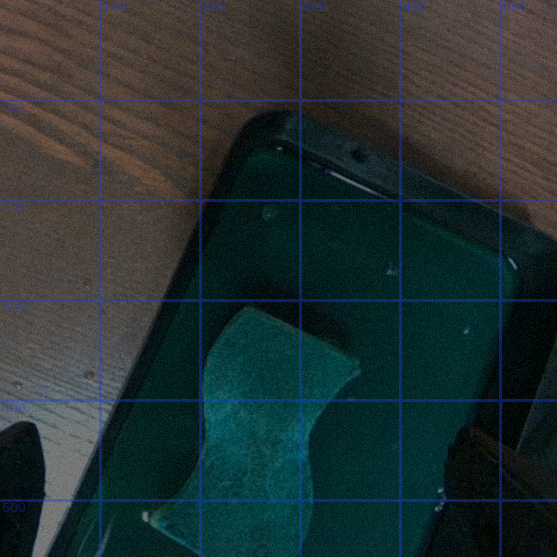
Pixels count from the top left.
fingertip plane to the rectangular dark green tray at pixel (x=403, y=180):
192 millimeters
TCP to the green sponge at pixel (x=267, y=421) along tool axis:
121 millimeters
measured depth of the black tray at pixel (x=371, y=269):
289 millimeters
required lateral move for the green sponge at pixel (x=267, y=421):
right
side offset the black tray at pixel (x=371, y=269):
right 70 millimeters
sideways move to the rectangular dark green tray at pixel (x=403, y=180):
right 82 millimeters
